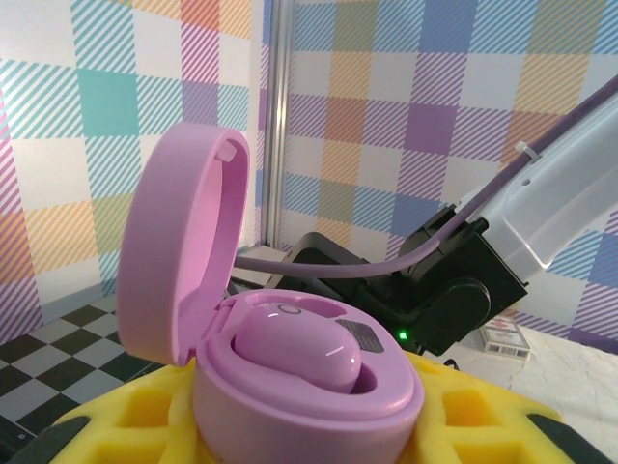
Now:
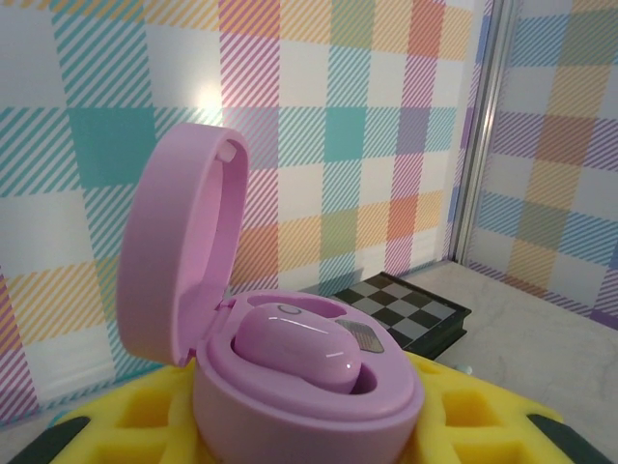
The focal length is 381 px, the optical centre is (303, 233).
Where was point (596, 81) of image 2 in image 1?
[362, 66]
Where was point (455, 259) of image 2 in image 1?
[267, 243]
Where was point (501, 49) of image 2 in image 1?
[285, 32]
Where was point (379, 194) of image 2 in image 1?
hidden
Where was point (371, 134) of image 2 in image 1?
[147, 107]
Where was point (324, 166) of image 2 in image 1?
[87, 141]
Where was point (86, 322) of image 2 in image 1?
out of view
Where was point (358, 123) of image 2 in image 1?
[128, 92]
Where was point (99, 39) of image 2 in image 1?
out of view
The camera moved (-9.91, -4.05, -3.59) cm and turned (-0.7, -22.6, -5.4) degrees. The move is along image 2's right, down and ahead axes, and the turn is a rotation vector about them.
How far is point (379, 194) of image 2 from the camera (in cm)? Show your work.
In image 1: hidden, so can't triangulate
Estimated depth ≈ 72.8 cm
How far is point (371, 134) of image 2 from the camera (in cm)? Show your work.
In image 1: (147, 107)
Lens distortion: small
With the camera's turn undone = (147, 107) rotated by (0.7, 22.6, 5.4) degrees = (316, 104)
Parallax in x = 316 − 371 = -55 px
Pixels from centre = 316 − 303 = 13 px
Depth = (focal length × move right − pixels from centre × move ahead) / parallax = (381 × (-9.91) − 13 × (-3.59)) / (-55) = (-3775.71 − (-46.67)) / (-55) = -3729.04 / (-55) = 67.8 cm
